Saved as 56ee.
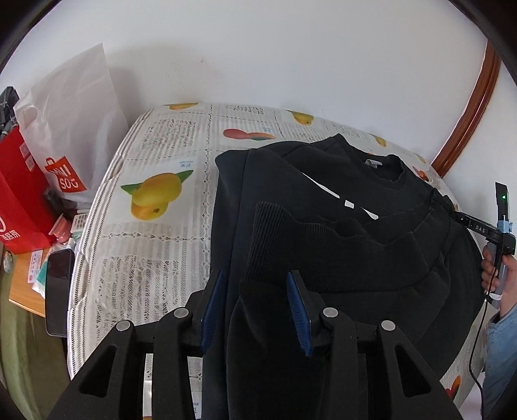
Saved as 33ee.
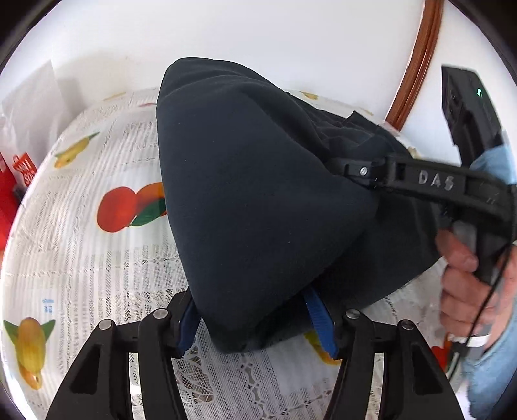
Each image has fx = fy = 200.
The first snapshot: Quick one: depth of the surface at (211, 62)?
0.277 metres.
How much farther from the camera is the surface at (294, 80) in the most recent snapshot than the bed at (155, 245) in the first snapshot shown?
0.285 metres.
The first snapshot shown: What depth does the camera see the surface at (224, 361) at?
0.106 metres.
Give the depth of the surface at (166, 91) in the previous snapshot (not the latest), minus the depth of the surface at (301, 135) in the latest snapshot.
0.159 metres.
